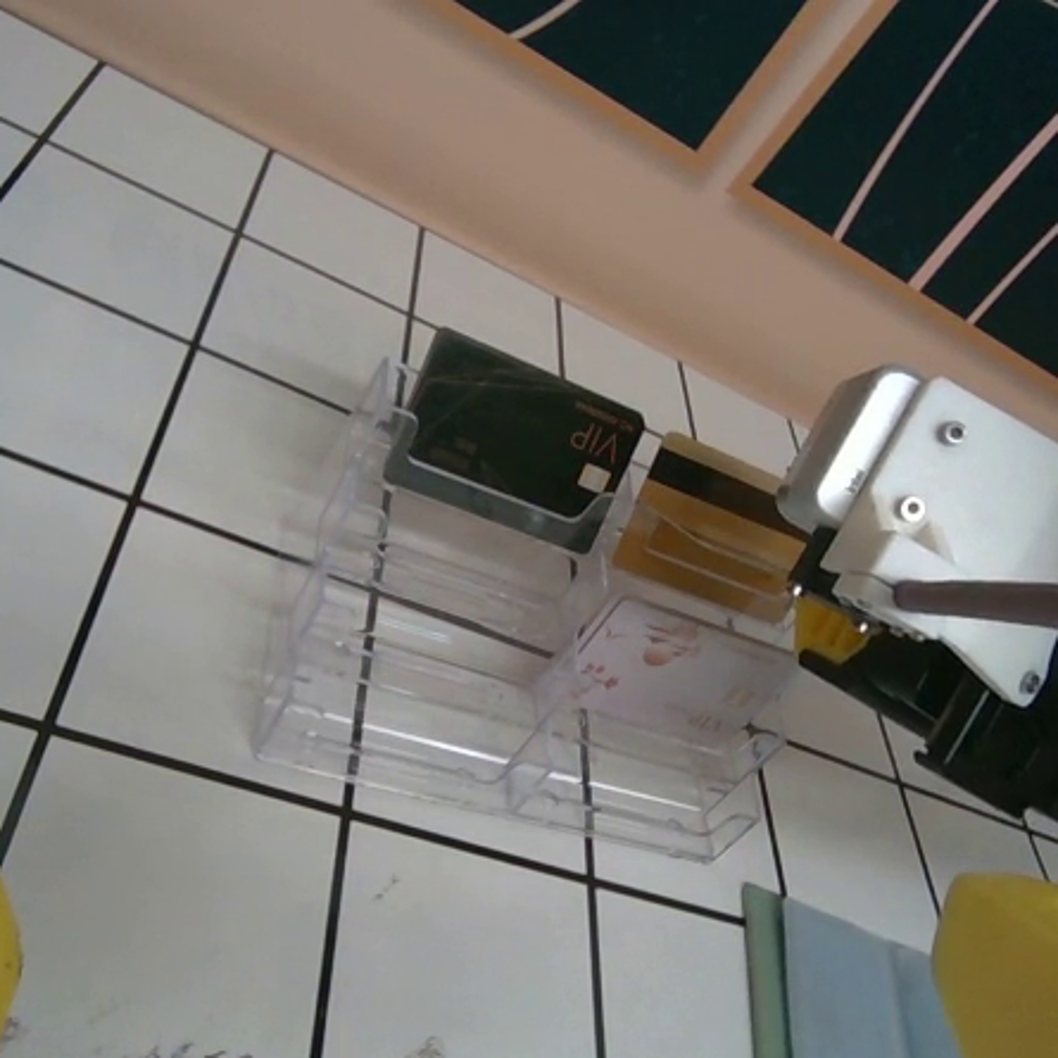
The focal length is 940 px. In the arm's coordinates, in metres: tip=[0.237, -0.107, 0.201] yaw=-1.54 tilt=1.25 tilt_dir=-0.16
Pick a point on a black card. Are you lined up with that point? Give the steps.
Black card: at (505, 433)
Spot straight below the gripper: below the image
Error right in the image ~ 0.065 m
Error up in the image ~ 0.210 m
Image right, in the arm's axes = (cos(yaw), sin(yaw)) = (cos(-1.54), sin(-1.54)) = (0.031, -1.000)
Image up, in the arm's axes = (-sin(yaw), cos(yaw)) = (1.000, 0.031)
Move = error right * image right + error up * image up = 0.065 * (0.031, -1.000) + 0.210 * (1.000, 0.031) = (0.212, -0.058) m
Target = tip + move = (0.237, -0.107) + (0.212, -0.058) = (0.449, -0.165) m
Length of the move = sqrt(0.212**2 + (-0.058)**2) = 0.220 m
Lined up (within 0.02 m)? 0.220 >= 0.02, so no
